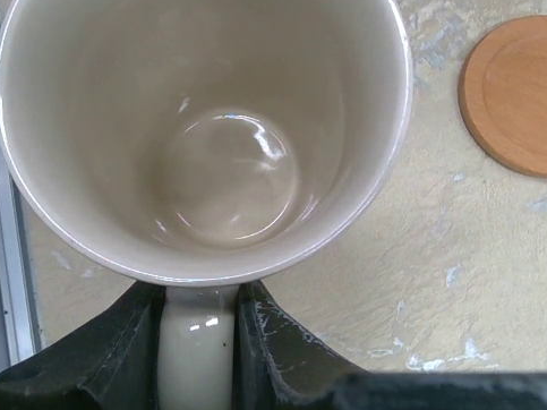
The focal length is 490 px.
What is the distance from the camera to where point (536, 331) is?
257 millimetres

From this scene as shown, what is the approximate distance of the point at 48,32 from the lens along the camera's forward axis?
11.3 cm

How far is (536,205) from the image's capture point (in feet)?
0.878

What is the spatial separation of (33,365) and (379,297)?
20.6 centimetres

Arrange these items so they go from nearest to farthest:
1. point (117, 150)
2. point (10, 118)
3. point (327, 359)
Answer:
1. point (327, 359)
2. point (10, 118)
3. point (117, 150)

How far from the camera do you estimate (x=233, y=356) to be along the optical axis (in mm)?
118

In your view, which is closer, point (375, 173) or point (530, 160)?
point (375, 173)

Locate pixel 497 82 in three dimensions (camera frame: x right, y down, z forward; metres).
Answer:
(0.119, -0.066, 0.271)

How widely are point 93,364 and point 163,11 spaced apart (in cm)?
10.5

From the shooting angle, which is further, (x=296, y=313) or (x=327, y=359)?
(x=296, y=313)

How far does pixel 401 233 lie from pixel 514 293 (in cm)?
6.4

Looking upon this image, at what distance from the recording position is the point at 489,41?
0.275 metres

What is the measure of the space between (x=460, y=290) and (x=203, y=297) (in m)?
0.183

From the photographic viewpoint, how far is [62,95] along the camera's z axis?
4.86 inches

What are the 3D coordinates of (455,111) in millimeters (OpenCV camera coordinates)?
(99, -51, 274)

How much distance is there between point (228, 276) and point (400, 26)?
67 mm

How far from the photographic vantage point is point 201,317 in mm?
114

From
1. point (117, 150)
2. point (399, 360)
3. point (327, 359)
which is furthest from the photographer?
point (399, 360)

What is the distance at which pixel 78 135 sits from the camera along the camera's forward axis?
5.17 inches

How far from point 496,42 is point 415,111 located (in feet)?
0.189

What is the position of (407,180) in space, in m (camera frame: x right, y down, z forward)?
(0.070, -0.013, 0.268)

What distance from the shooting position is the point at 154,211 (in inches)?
6.69

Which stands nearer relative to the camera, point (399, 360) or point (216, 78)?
point (216, 78)
